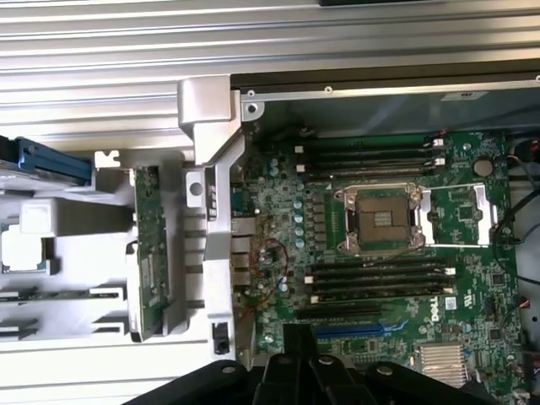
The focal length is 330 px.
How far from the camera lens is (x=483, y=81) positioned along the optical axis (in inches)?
8.47

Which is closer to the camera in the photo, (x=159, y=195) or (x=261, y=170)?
(x=159, y=195)

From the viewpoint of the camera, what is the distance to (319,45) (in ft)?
1.273

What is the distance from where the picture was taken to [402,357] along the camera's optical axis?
1.152 feet

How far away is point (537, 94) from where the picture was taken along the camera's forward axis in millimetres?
237

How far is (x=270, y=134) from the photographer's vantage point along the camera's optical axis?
0.321 m

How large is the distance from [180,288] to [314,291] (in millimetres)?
149

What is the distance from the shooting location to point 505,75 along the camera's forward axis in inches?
8.47

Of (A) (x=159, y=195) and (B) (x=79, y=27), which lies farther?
(B) (x=79, y=27)

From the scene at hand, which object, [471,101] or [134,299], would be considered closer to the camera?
[471,101]

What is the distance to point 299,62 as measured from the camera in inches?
15.24

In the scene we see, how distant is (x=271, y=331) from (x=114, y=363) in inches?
7.23

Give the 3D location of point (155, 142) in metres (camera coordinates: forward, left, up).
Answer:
(0.383, 0.131, 0.074)

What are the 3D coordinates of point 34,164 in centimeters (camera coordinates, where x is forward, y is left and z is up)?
(25.9, 18.5, 3.3)

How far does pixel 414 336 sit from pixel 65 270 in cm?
39.2

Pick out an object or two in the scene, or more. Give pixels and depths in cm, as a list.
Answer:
- green motherboard (380, 220): 35.7 cm
- gpu (150, 254): 31.6 cm

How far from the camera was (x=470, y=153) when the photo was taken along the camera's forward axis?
362 millimetres

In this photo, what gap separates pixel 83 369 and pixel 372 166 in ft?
1.295
